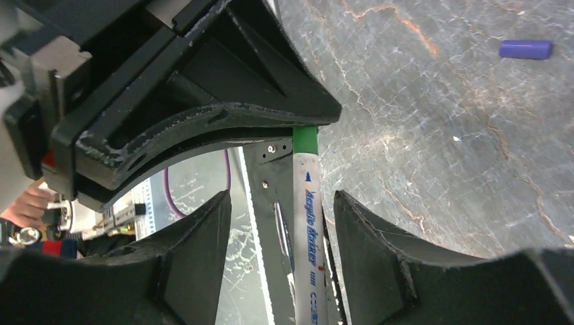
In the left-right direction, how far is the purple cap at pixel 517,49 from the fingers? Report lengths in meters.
0.181 meters to the right
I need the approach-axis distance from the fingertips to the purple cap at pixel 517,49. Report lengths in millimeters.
Approx. 129 millimeters
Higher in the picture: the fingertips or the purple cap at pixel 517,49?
The purple cap at pixel 517,49
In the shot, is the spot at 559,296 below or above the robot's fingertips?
Below
